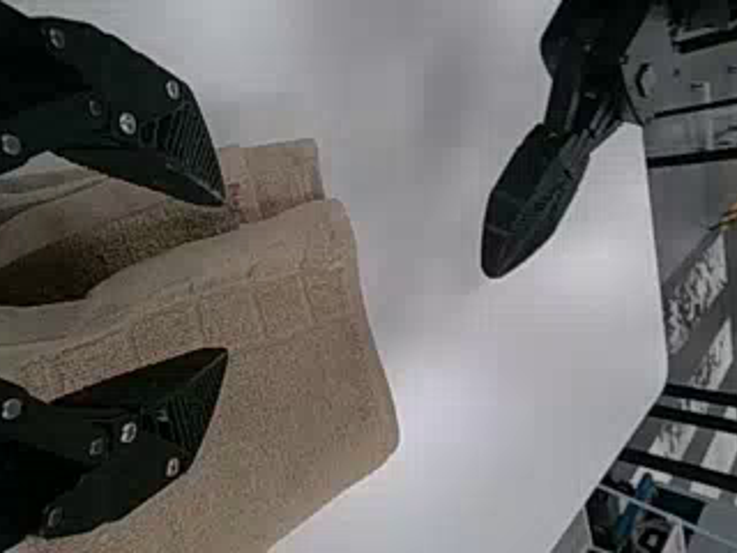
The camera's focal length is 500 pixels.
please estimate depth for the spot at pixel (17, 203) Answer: 21.6 cm or so.
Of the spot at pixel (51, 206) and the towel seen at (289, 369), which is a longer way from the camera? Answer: The farther one is the towel seen at (289, 369).
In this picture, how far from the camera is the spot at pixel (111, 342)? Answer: Maybe 23.3 cm.
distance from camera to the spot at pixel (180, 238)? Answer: Depth: 25.7 cm.
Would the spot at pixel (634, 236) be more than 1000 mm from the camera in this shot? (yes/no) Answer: no
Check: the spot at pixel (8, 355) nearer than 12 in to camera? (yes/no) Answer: yes
